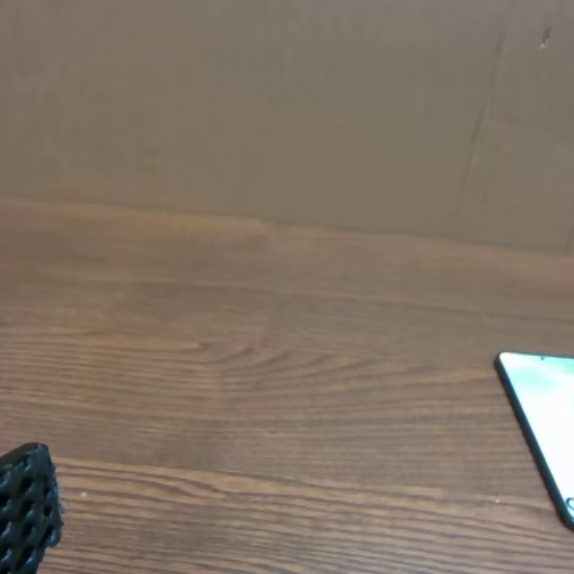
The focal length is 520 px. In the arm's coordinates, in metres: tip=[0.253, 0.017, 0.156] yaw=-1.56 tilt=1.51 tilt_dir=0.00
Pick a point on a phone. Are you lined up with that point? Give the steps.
Phone: pixel (563, 404)
Going straight down, the gripper lands: below the picture
Error right in the picture ≈ 0.201 m
Error up in the picture ≈ 0.211 m
Picture right, in the arm's axes = (cos(yaw), sin(yaw)) = (cos(-1.56), sin(-1.56)) = (0.011, -1.000)
Picture up, in the arm's axes = (-sin(yaw), cos(yaw)) = (1.000, 0.011)
Move = error right × picture right + error up × picture up = 0.201 × (0.011, -1.000) + 0.211 × (1.000, 0.011) = (0.213, -0.199) m
Goal = tip + move = (0.253, 0.017) + (0.213, -0.199) = (0.466, -0.182) m
Distance to move = √(0.213² + (-0.199)²) = 0.291 m
Lined up (within 0.02 m)? 0.291 ≥ 0.02, so no
